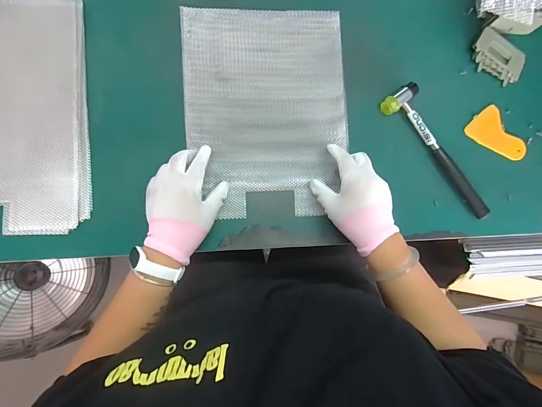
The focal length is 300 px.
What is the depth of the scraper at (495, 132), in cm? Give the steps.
Edge pixels: (481, 110), (519, 160)
True size ≈ 10.5 cm
Apparent size = √((519 - 481)² + (160 - 110)²) = 63 px
Depth = focal length × true size / apparent size = 300 × 10.5 / 63 = 50.0 cm
